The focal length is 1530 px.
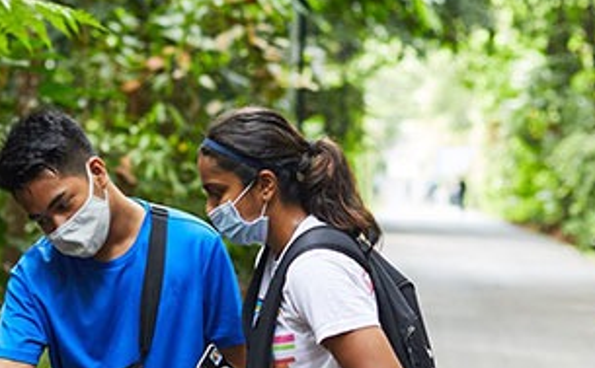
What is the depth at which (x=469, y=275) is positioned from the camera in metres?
24.2

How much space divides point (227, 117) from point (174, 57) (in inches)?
272

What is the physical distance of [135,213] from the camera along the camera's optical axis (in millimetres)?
3745

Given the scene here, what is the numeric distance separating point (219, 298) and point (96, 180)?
44 centimetres

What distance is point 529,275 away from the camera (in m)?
24.6

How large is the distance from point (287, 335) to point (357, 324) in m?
0.25

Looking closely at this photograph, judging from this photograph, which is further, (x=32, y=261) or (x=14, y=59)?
(x=14, y=59)

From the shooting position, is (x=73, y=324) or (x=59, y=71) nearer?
(x=73, y=324)

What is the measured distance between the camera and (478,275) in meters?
24.2

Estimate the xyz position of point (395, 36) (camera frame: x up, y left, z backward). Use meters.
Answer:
(2.15, -1.41, -22.19)

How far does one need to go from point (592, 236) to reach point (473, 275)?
8093 millimetres

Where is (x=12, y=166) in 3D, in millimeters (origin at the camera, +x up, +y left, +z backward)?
(41, 671, -3580)

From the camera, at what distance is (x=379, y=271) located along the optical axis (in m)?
3.72

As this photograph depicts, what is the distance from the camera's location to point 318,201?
149 inches

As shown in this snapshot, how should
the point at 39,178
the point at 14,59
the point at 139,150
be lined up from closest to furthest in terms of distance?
1. the point at 39,178
2. the point at 14,59
3. the point at 139,150

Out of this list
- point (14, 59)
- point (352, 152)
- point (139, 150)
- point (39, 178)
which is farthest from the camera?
point (352, 152)

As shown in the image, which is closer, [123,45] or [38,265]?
[38,265]

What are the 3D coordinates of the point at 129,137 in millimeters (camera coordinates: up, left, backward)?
(308, 1102, -10008)

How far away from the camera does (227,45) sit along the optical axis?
10628mm

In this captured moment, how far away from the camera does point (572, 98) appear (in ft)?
123

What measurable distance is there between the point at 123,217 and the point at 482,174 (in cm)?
6053

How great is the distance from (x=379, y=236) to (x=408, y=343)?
0.97ft

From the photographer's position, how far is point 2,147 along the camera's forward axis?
363 cm
